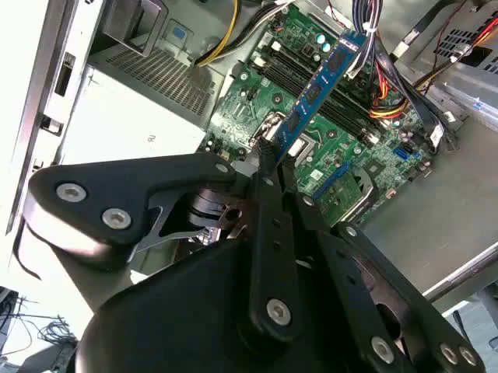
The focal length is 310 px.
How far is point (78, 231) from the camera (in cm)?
6.5
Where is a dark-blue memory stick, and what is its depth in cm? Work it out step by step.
Pixel: (346, 48)
Edge pixels: (278, 149), (357, 33)
Apparent size = sqrt((357 - 278)^2 + (149 - 33)^2) = 140 px
True size: about 6.4 cm
Distance from the camera = focal length * true size / apparent size = 310 * 6.4 / 140 = 14.2 cm
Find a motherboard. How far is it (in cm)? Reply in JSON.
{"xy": [355, 158], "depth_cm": 36.6}
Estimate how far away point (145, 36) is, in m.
0.285
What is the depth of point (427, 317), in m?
0.088
